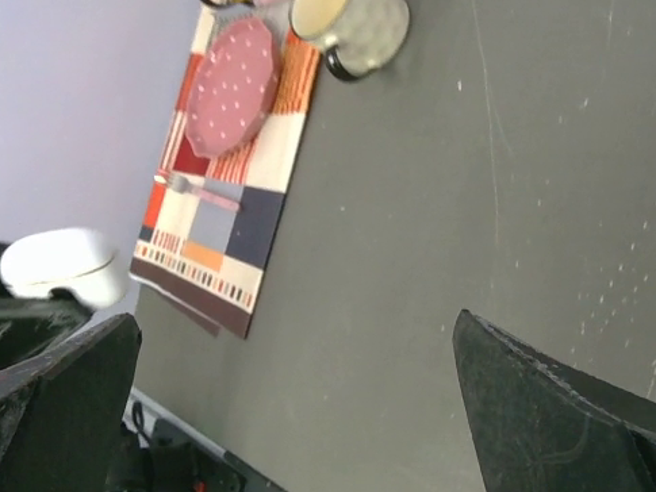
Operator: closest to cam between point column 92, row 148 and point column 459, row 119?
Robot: point column 459, row 119
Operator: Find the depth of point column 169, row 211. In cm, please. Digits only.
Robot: 78.6
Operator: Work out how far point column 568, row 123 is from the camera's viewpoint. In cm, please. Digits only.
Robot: 39.3
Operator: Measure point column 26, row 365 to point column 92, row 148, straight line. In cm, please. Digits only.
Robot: 77.0
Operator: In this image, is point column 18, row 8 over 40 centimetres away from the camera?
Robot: Yes.
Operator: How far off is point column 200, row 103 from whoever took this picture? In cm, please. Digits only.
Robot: 76.7
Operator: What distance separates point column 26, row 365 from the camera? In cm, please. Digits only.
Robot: 9.8
